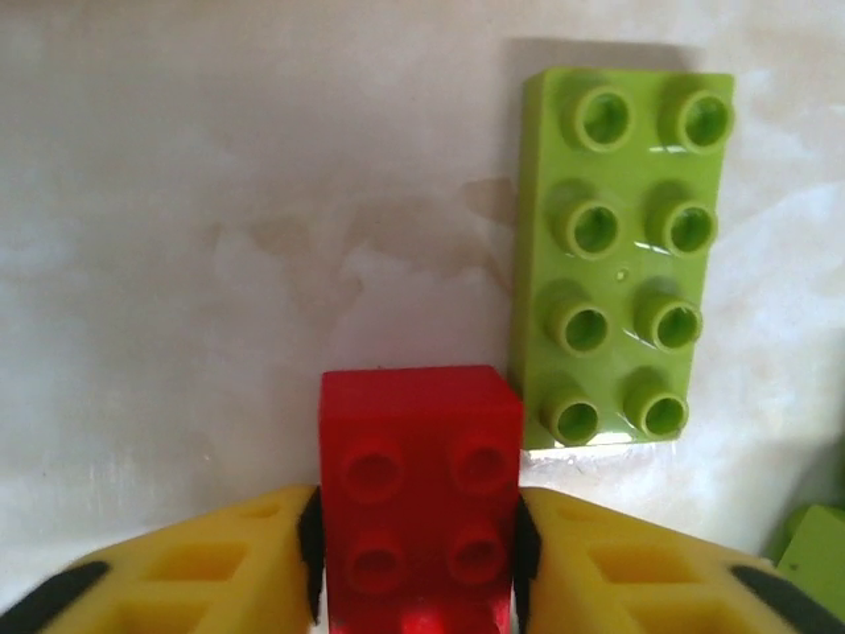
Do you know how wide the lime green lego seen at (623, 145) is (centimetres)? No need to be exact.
I'd say 3 cm.
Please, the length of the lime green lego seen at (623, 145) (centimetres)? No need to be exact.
around 6 cm
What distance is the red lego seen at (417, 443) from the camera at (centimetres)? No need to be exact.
Its depth is about 8 cm.
